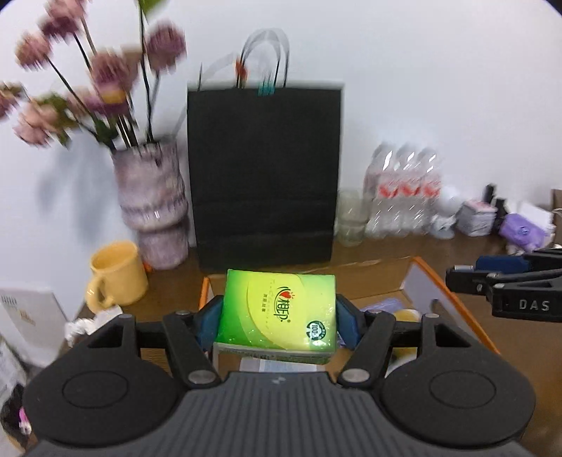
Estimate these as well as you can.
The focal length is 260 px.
[request] In the camera's frame, with x right, y down, z forward, what is the (x, y, z) position of the yellow mug in millimetres?
[reply] (-255, 65, 359)
[request] pos of the green tissue pack relative to cam, x right, y down, z forward, in millimetres
[reply] (-2, 40, 127)
